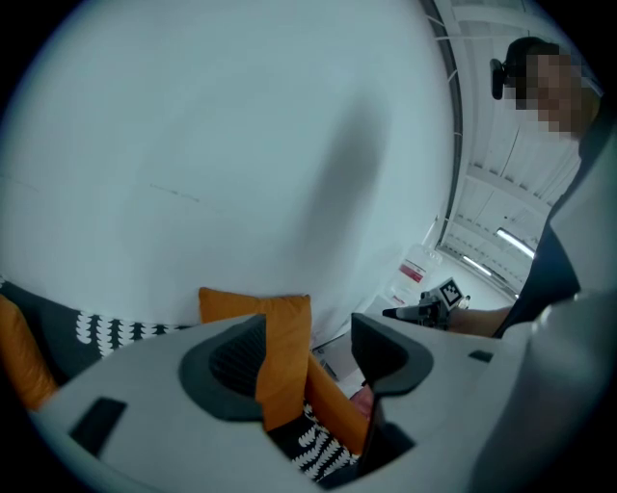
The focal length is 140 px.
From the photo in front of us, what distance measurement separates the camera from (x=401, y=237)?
1024 mm

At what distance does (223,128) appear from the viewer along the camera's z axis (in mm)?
191

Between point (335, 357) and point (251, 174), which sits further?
point (335, 357)

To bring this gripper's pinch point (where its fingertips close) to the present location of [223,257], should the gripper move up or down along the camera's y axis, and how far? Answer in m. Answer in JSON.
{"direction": "up", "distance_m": 0.026}

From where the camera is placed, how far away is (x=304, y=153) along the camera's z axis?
0.303 m

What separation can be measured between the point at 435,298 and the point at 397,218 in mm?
637

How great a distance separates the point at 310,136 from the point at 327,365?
1615 mm

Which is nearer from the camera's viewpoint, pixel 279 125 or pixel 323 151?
pixel 279 125

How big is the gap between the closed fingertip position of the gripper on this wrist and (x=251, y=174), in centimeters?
28.0

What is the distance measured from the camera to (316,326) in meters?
0.867

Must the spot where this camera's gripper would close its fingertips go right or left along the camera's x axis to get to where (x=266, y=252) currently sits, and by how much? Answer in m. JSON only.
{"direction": "left", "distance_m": 0.123}

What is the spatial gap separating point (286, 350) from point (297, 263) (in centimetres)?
28.0

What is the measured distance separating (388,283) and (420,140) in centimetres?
99.1

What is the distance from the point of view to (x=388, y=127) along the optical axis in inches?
15.94

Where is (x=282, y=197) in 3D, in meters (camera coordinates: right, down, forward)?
(-0.063, -0.114, 0.330)

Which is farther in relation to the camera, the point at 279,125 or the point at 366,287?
the point at 366,287

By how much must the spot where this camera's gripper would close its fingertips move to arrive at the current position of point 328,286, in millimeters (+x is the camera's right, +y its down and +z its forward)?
(80, 139, 562)

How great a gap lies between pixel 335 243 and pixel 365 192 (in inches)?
8.71

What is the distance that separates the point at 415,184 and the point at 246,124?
3.199ft

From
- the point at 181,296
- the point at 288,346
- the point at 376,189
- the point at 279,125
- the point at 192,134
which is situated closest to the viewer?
the point at 192,134

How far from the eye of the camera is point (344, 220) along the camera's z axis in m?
0.501

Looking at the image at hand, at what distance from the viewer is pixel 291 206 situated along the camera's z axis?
1.166ft

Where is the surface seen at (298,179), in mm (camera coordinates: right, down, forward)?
(-27, -159, 329)

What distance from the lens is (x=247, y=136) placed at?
221 mm

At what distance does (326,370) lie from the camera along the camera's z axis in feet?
3.606

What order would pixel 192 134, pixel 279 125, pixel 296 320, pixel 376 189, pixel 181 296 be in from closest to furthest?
1. pixel 192 134
2. pixel 279 125
3. pixel 181 296
4. pixel 296 320
5. pixel 376 189

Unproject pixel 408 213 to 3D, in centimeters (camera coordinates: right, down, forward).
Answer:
(68.1, -22.7, 88.2)
